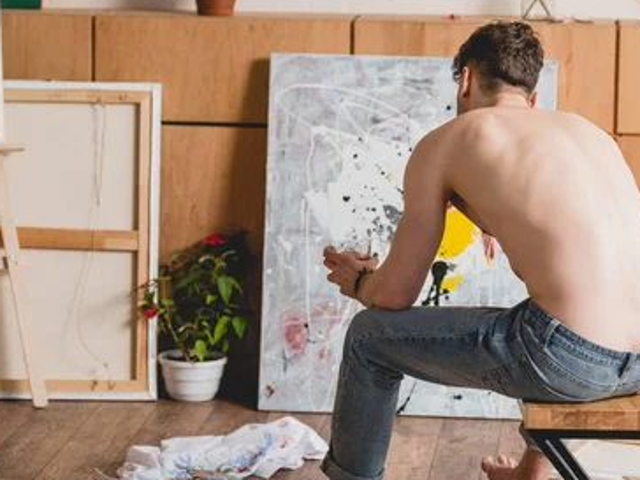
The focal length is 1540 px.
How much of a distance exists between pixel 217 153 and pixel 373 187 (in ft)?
1.68

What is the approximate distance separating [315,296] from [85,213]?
746 mm

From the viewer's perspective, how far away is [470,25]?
4598mm

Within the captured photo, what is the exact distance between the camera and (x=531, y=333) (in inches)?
117

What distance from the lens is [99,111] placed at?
4.64 meters

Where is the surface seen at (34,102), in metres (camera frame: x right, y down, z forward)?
(-0.86, -0.41, 4.63)

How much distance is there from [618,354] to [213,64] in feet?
6.90

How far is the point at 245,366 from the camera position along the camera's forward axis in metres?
4.84

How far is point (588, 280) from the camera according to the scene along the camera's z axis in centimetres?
292

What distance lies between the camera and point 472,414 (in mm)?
4533

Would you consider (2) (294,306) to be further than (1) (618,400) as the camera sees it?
Yes

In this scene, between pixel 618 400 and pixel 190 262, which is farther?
pixel 190 262

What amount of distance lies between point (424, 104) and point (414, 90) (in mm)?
52

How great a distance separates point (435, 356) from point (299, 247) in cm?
153

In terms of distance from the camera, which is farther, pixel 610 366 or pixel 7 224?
pixel 7 224

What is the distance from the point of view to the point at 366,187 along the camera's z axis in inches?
180

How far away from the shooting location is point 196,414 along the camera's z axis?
14.8 ft

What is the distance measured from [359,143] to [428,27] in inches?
15.8

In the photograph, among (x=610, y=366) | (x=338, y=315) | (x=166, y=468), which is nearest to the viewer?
(x=610, y=366)

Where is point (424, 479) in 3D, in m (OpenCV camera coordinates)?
(0.27, 0.61, 3.95)

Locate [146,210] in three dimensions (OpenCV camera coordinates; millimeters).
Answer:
(-522, -90, 4633)

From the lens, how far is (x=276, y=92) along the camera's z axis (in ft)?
15.1

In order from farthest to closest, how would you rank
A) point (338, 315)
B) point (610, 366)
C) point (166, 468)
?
point (338, 315)
point (166, 468)
point (610, 366)
